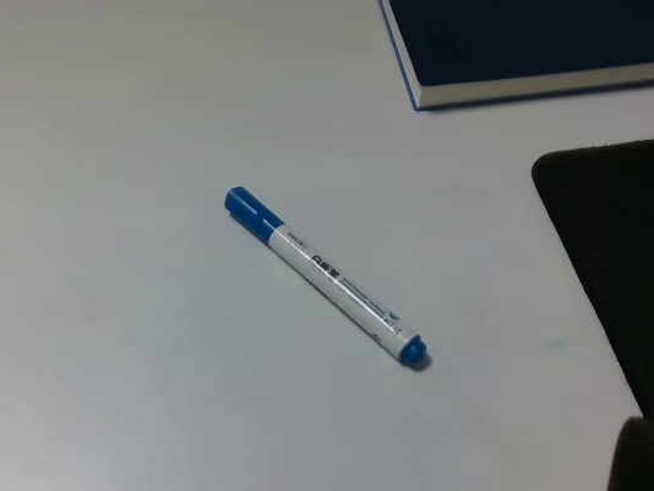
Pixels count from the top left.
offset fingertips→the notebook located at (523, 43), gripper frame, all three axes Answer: right 160 millimetres, then up 38 millimetres, then forward 405 millimetres
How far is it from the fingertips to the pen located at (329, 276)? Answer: 265 millimetres
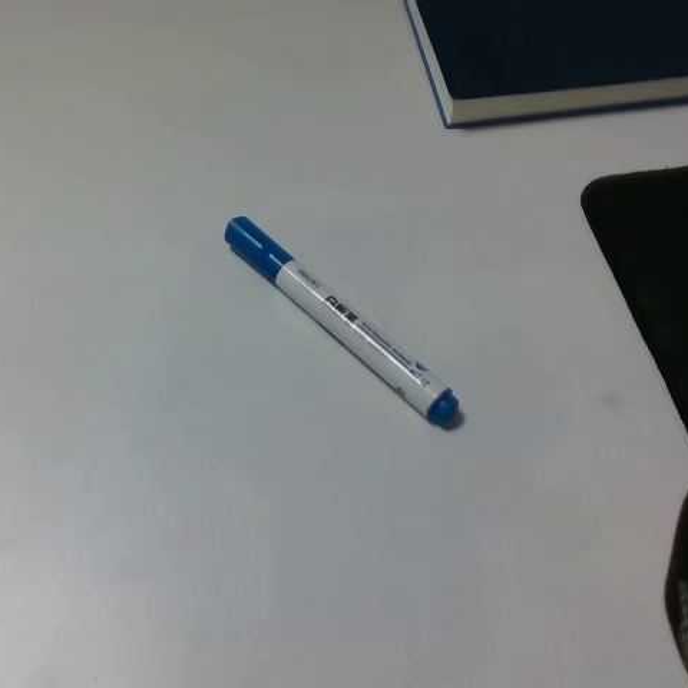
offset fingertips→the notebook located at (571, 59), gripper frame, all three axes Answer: right 159 millimetres, then up 34 millimetres, then forward 399 millimetres
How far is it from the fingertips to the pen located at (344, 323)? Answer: 264 millimetres
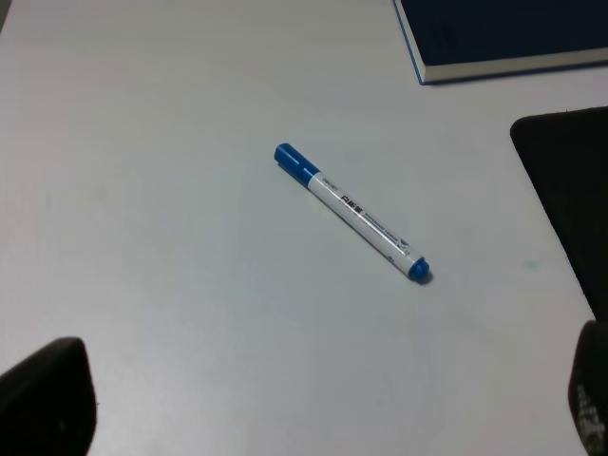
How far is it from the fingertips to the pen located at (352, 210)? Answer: 265 millimetres
